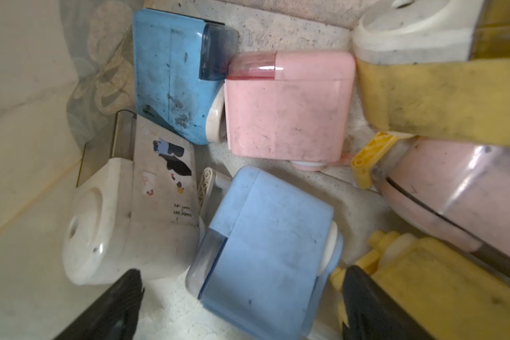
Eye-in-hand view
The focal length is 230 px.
For the light blue sharpener at pixel (266, 243) and the cream sharpener at pixel (133, 216), the object closer to the fingertips of the gripper is the light blue sharpener.
Which way the cream sharpener at pixel (133, 216) moves to reach the pink sharpener at pixel (287, 110), left or right in the image: right.
Toward the cream sharpener at pixel (133, 216), the pink sharpener at pixel (287, 110) must move in the image in this vertical direction: down.
